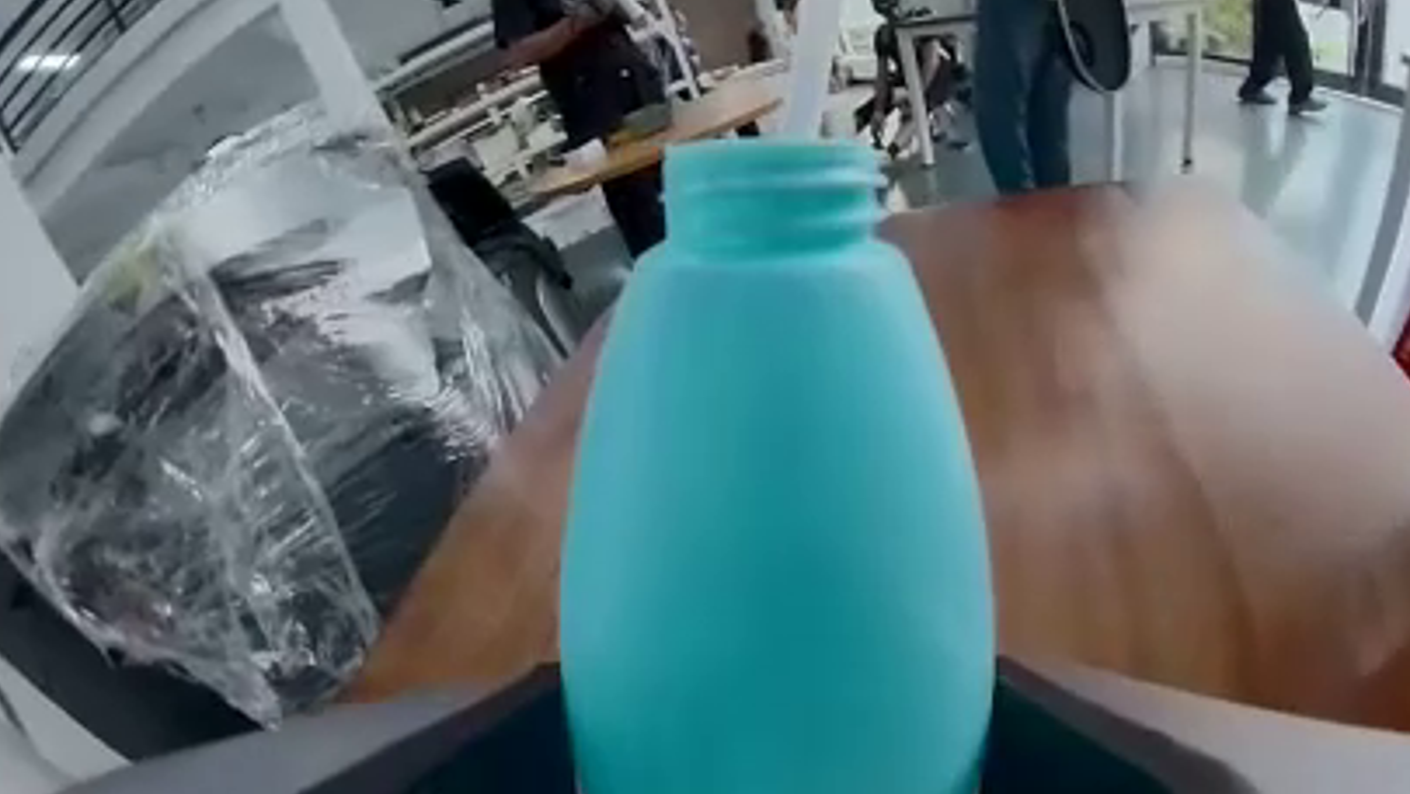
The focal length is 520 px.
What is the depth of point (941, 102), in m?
2.70
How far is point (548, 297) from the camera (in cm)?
128.1
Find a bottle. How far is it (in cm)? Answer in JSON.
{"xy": [771, 569], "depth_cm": 5.7}
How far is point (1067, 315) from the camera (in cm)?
29.9
